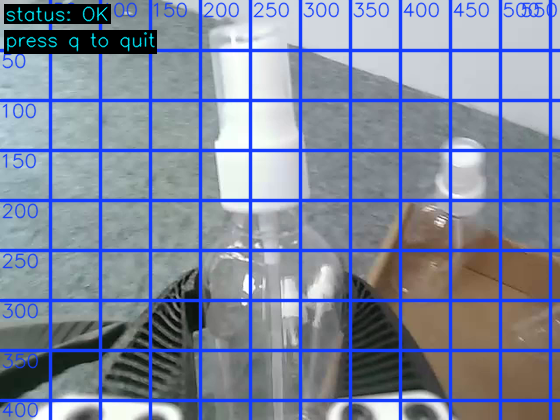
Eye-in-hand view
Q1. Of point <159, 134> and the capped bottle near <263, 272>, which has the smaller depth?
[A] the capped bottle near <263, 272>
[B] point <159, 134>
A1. [A]

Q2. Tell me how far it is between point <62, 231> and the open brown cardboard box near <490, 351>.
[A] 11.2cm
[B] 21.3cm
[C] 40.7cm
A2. [C]

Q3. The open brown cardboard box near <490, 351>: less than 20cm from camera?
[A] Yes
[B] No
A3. [B]

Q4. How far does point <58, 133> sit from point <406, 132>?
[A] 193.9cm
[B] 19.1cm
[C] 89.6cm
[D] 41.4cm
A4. [D]

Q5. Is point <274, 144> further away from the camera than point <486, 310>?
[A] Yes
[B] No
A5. [B]

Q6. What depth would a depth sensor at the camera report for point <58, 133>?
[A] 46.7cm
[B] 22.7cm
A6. [A]

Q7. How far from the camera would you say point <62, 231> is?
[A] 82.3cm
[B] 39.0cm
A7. [B]

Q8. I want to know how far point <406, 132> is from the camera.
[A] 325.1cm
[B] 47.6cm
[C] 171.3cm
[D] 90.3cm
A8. [B]

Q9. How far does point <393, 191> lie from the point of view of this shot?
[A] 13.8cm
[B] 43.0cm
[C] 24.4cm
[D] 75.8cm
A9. [B]

